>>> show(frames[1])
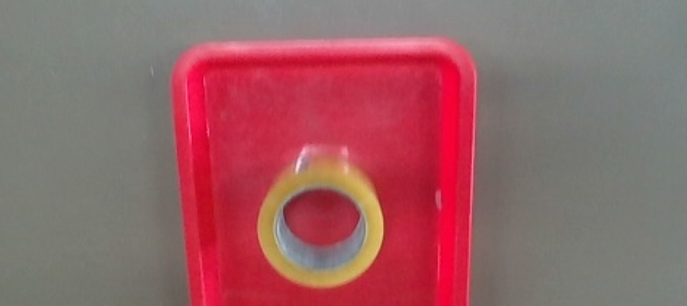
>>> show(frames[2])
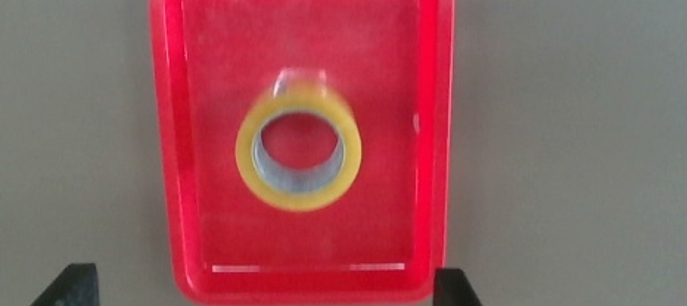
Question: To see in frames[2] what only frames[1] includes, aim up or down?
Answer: up

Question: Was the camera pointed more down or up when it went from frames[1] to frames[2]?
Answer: down

